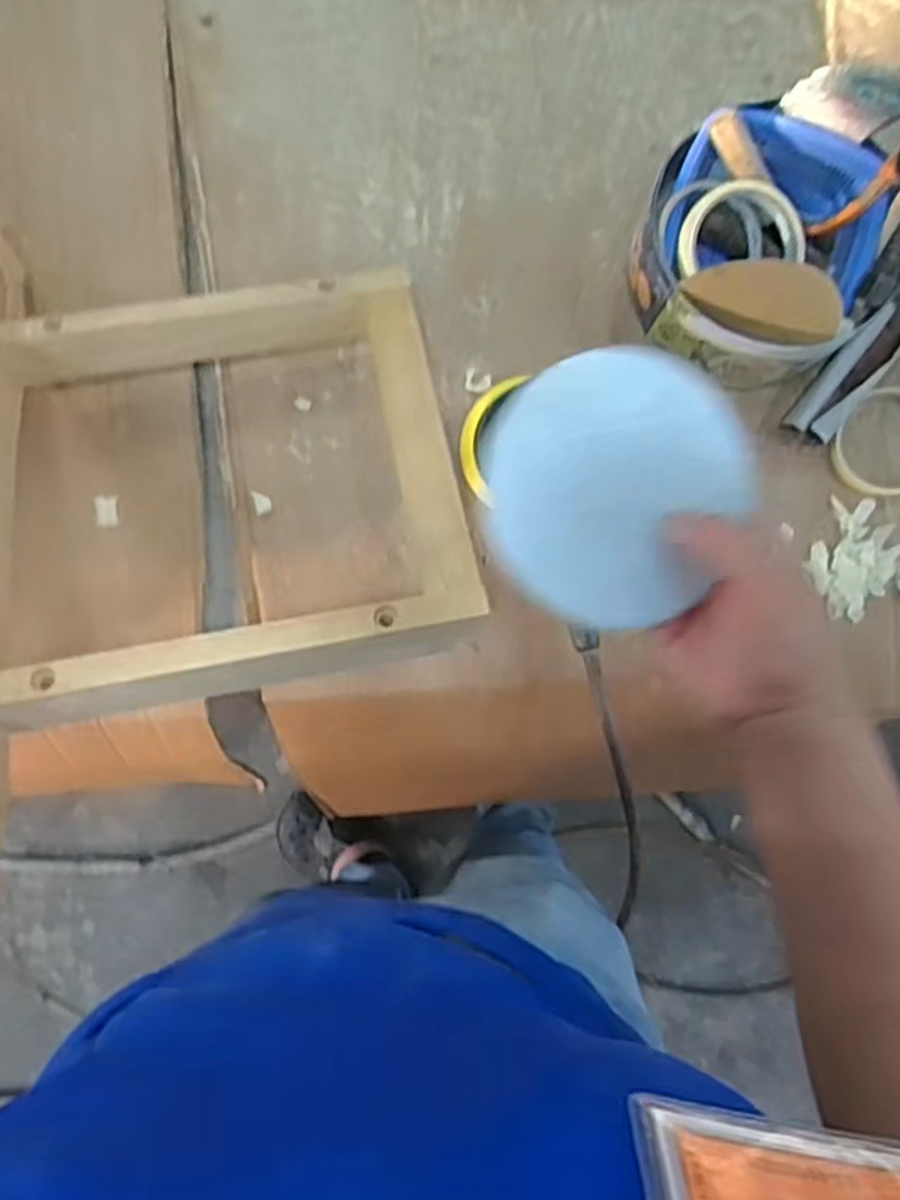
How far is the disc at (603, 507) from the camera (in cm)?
37.0
